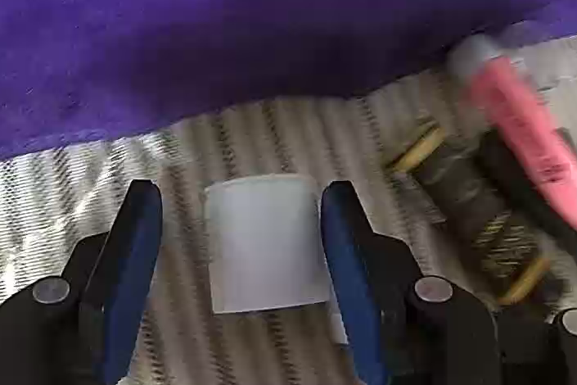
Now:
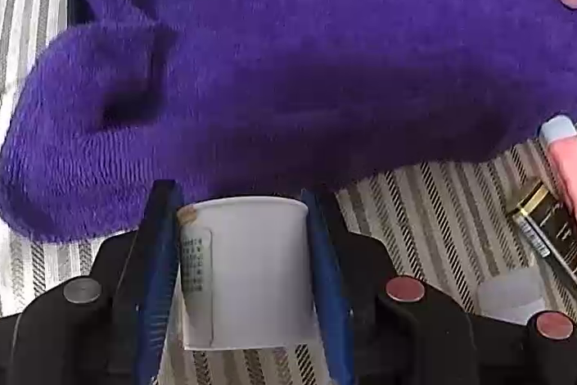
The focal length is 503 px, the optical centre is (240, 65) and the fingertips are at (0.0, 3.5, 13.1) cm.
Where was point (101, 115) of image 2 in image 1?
out of view
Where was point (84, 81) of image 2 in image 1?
out of view
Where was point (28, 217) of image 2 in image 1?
out of view
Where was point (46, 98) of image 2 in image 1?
out of view
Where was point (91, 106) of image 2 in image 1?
out of view
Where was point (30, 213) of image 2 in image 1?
out of view
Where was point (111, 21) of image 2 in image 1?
out of view
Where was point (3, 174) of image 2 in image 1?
out of view
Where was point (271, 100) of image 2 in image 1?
[78, 28]
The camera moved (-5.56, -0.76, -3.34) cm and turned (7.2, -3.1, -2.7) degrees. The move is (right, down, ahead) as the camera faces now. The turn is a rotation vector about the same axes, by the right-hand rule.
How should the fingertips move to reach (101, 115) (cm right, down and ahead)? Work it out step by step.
Match in image 1: out of view, so can't triangulate
Estimated depth ~ 13.9 cm
Right of the camera ~ -4.0 cm
Down from the camera ~ 1.4 cm
From the fingertips = (right, down, depth) - fingertips = (-4.0, 1.4, 13.9) - (0.0, 3.5, 13.1) = (-4.0, -2.1, 0.8) cm
If I closed now, would that point be between the fingertips? maybe
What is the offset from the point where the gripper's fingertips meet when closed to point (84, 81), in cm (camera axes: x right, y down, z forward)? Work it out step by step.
Match in image 1: out of view, so can't triangulate
Estimated depth ~ 14.2 cm
Right of the camera ~ -4.6 cm
Down from the camera ~ 0.5 cm
From the fingertips = (right, down, depth) - fingertips = (-4.6, 0.5, 14.2) - (0.0, 3.5, 13.1) = (-4.6, -3.0, 1.1) cm
If I closed now, would that point be between the fingertips? no
